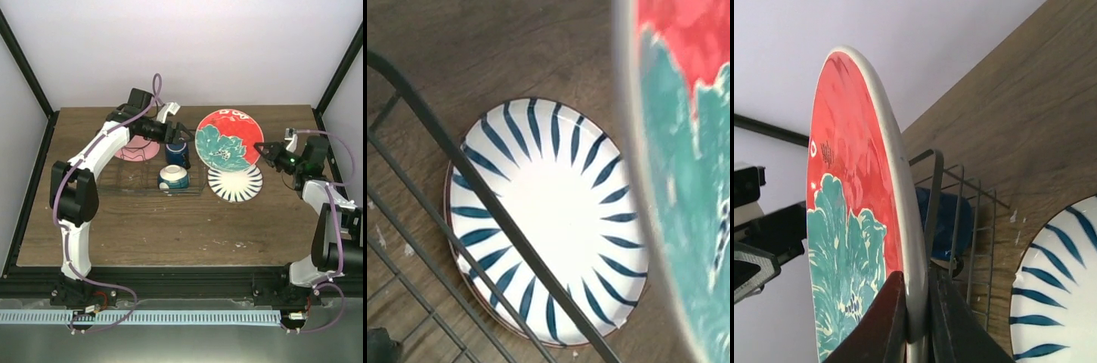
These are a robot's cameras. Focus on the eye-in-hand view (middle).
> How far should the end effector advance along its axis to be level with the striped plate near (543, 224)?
232 mm
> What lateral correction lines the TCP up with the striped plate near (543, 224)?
Left by 30 mm
